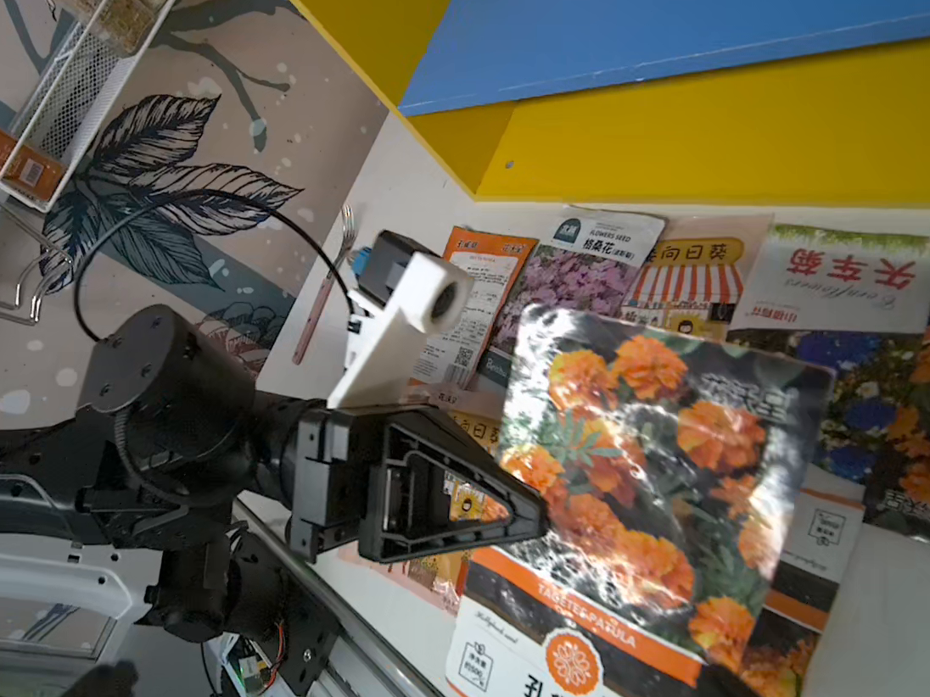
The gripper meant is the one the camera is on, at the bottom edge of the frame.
Input: Still short of the bag at pixel [641, 480] after the jaws advance 3 in straight ahead? Return a boolean.
Output: true
Input: How far left or right of the fingertips is the bag at pixel [641, 480] (inches)? Round it.
Output: right by 3 in
